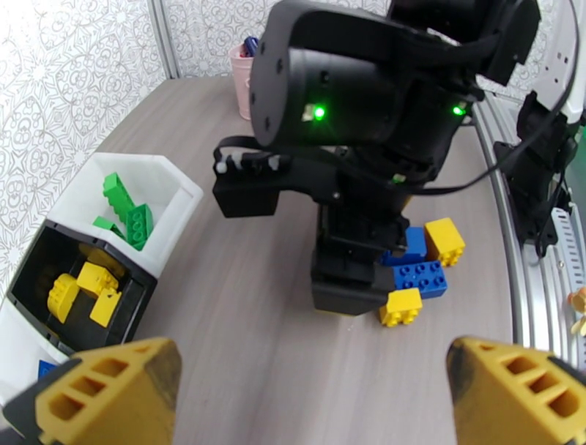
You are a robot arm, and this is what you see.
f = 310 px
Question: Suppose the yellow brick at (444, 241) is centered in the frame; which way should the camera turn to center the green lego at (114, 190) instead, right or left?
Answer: left

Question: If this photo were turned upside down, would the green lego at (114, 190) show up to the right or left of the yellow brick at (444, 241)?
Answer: right

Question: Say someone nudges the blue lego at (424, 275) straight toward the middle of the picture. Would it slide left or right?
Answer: left

